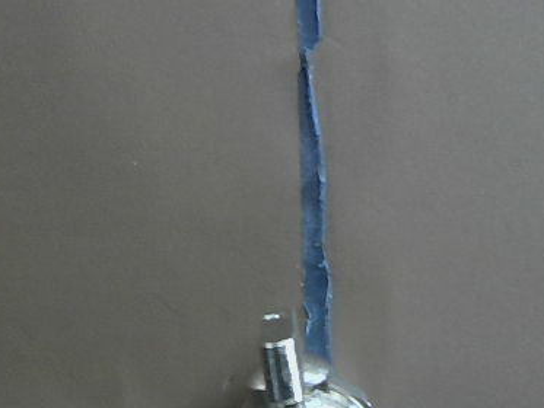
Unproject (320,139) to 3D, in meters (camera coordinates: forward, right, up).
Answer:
(0.207, 0.015, 0.020)

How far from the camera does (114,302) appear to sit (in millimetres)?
208

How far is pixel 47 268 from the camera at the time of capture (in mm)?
208

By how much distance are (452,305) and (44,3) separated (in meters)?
0.155

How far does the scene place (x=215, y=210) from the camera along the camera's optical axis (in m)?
0.207

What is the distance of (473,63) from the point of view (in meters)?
0.206

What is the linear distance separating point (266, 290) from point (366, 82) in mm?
71

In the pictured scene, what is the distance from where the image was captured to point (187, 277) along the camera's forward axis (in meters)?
0.208

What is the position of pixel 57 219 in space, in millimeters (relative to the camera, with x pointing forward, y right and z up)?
(207, -64, -4)

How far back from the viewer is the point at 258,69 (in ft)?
0.677

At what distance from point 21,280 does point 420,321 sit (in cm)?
12.1

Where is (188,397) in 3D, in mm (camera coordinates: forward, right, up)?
(209, -25, -58)

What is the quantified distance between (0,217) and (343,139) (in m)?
0.105

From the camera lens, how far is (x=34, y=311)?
20.8 centimetres

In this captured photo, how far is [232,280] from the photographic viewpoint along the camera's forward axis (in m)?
0.208

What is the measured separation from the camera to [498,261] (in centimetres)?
20.8

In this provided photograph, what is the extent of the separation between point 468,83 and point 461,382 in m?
0.093

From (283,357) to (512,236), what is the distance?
0.302 feet
